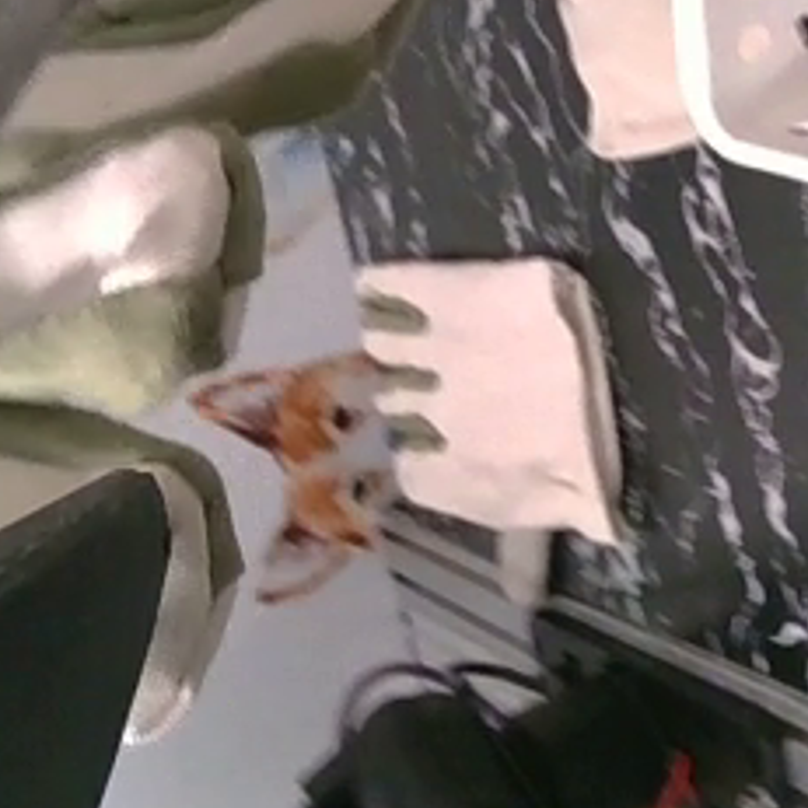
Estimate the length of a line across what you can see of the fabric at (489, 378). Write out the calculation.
Physical size ≈ 13.2 cm
Opposite edges: (474, 262), (509, 529)
Size in the image = √((509 - 474)² + (529 - 262)²) = 269 px
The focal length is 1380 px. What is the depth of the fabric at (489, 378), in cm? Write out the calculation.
Distance = focal length · physical size / size in the image = 1380 · 13.2 / 269 = 67.7 cm
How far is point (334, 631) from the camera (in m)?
0.885
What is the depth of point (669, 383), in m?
0.535
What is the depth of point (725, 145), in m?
0.319
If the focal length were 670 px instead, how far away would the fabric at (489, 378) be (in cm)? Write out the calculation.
Distance = focal length · physical size / size in the image = 670 · 13.2 / 269 = 32.9 cm
